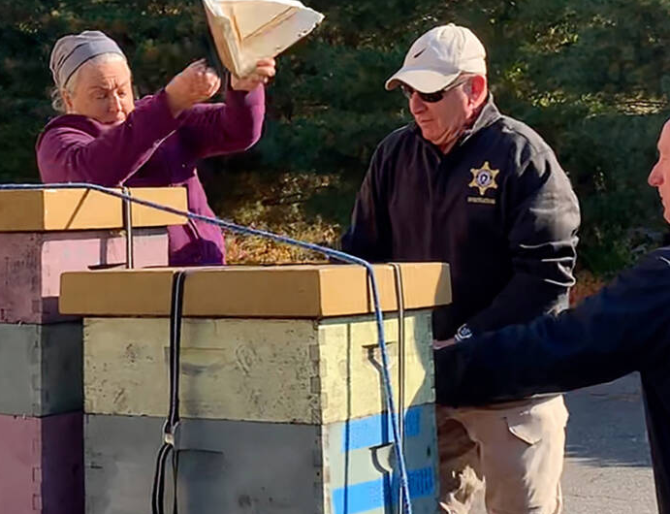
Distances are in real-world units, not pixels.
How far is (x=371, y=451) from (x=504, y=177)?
1405 mm

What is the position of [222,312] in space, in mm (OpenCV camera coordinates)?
(-195, 96, 2243)

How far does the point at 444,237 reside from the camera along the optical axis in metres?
3.66

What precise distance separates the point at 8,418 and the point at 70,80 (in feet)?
4.10

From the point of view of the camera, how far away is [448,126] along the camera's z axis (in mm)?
3670

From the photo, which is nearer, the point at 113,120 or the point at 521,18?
the point at 113,120

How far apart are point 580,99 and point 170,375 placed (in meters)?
10.9

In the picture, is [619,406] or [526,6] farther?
[526,6]

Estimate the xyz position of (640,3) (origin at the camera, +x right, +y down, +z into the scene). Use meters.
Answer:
(2.75, -2.28, 11.61)

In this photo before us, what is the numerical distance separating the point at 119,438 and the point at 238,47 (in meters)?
0.99

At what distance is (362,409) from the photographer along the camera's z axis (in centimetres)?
230

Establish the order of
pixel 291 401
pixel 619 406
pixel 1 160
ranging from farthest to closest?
pixel 1 160, pixel 619 406, pixel 291 401

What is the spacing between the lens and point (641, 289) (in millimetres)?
2731

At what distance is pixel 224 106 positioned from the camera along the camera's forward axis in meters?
3.35

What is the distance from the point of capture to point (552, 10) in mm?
12736

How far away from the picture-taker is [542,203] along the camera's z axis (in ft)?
11.6

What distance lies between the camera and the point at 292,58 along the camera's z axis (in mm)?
14629

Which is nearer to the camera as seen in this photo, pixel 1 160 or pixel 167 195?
pixel 167 195

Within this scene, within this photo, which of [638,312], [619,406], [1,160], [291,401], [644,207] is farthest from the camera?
[1,160]

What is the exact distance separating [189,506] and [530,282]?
1.46 meters

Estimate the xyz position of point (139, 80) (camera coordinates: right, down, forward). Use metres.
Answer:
(-2.23, -2.02, 14.76)

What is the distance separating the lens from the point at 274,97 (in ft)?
47.6

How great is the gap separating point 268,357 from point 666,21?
10317mm
